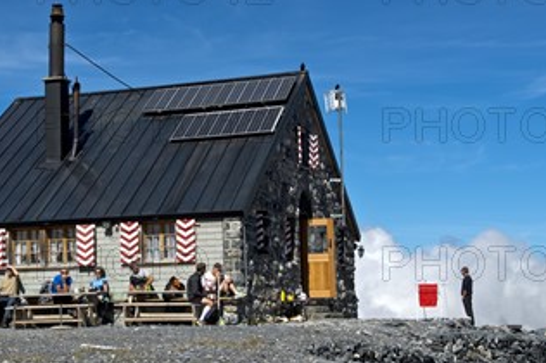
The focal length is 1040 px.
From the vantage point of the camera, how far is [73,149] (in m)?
31.9

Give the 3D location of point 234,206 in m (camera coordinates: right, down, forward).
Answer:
(-1.00, 0.64, 26.73)

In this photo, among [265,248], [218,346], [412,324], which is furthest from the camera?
[265,248]

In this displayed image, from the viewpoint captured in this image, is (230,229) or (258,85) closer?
(230,229)

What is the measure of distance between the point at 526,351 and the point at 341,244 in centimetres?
1059

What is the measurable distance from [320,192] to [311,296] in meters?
3.99

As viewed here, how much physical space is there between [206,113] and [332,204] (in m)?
5.60

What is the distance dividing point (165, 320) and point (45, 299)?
11.0ft

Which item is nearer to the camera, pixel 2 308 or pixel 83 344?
pixel 83 344

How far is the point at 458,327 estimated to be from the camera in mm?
23675

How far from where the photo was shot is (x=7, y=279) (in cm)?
2610

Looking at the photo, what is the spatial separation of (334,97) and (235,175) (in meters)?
4.77

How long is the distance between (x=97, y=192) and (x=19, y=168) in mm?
3709

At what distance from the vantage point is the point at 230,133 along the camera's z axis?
98.1 ft

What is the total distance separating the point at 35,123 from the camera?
112ft

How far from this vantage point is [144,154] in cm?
3041

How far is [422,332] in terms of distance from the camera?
71.9 ft

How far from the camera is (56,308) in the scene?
25426 mm

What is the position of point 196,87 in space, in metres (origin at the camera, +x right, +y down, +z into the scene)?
(-2.45, -3.00, 33.23)

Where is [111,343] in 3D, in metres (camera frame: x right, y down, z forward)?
(-2.72, 2.73, 17.51)

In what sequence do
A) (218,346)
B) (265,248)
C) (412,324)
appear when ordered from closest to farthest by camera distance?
(218,346) → (412,324) → (265,248)

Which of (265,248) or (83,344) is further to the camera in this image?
(265,248)

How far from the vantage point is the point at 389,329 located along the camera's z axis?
21.9 m
